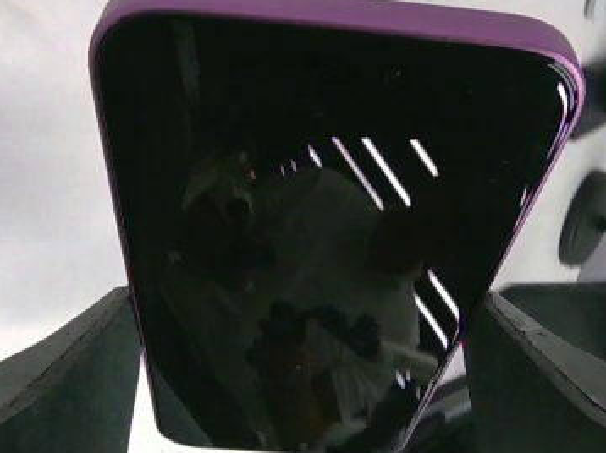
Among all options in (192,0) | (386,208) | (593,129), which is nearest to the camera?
(192,0)

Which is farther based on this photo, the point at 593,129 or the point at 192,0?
the point at 593,129

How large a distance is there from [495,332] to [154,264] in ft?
0.201

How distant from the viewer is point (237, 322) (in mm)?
129

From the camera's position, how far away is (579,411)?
0.259 ft

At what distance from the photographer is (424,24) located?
0.286ft

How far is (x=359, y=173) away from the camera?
10.3 centimetres

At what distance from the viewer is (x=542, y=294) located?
294 mm

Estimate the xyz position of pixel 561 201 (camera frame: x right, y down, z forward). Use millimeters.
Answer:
(258, -25, 659)

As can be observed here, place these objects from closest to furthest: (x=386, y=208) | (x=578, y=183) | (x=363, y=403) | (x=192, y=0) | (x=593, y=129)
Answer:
(x=192, y=0)
(x=386, y=208)
(x=363, y=403)
(x=593, y=129)
(x=578, y=183)

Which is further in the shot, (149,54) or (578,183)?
(578,183)

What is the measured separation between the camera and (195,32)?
85 mm

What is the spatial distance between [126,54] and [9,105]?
0.138 meters

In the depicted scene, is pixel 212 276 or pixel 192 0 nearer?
pixel 192 0

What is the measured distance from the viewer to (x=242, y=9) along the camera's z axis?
8.4 centimetres

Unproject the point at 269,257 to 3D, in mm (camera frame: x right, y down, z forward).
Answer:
(-6, 5, 116)

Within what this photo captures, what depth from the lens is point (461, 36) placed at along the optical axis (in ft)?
0.285

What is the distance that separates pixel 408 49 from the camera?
0.287ft

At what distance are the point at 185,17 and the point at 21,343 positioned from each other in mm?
189

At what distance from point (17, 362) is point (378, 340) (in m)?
0.067

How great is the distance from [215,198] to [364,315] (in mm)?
40

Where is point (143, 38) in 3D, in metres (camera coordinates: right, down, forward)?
(-0.020, -0.024, 0.085)
